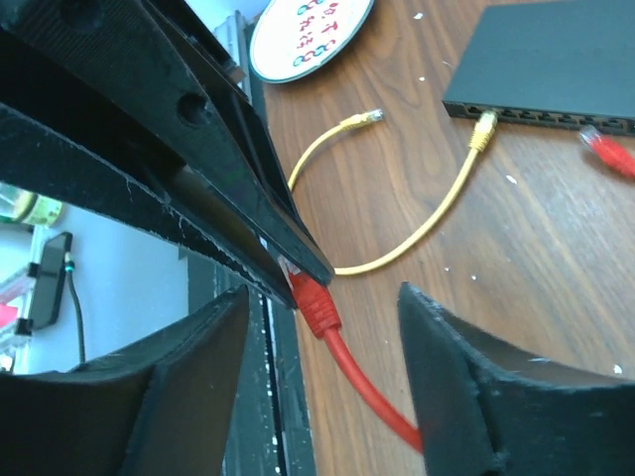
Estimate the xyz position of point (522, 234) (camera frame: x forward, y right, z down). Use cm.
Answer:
(29.5, 15.0, -0.7)

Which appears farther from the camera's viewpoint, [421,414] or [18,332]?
[18,332]

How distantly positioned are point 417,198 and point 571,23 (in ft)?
0.585

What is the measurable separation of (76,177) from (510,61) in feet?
1.098

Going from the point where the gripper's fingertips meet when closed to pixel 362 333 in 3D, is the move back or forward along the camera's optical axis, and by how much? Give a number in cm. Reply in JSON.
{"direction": "forward", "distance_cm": 19.2}

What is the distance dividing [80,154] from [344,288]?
285 millimetres

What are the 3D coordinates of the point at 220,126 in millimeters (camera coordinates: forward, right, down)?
(110, -30, -33)

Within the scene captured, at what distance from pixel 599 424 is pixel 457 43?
41.9cm

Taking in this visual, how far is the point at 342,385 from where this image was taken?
336 millimetres

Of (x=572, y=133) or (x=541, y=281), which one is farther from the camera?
(x=572, y=133)

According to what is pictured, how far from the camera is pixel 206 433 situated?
0.312 feet

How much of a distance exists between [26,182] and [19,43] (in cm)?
3.2

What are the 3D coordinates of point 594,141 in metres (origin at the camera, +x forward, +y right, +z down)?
(0.278, 0.194, -0.074)

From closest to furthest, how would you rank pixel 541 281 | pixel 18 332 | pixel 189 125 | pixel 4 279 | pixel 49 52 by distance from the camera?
pixel 49 52
pixel 189 125
pixel 541 281
pixel 18 332
pixel 4 279

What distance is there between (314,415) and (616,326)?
0.239 metres

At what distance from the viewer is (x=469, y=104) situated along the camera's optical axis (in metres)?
0.330

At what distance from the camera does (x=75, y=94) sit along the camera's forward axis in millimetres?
101

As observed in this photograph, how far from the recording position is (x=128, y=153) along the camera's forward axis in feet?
0.364

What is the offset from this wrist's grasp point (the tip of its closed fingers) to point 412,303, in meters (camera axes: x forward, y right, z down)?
(-0.028, 0.028, 0.001)

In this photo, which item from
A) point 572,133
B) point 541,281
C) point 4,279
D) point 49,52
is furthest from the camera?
point 4,279

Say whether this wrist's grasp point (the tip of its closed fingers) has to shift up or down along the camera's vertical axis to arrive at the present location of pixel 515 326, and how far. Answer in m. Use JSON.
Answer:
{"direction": "down", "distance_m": 0.041}

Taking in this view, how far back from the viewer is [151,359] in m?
0.078

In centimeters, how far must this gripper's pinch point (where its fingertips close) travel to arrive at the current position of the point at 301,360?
23.7

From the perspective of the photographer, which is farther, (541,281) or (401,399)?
(401,399)

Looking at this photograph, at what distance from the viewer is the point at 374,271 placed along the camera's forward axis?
354 millimetres

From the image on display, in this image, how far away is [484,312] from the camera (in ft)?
0.959

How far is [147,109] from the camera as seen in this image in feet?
0.323
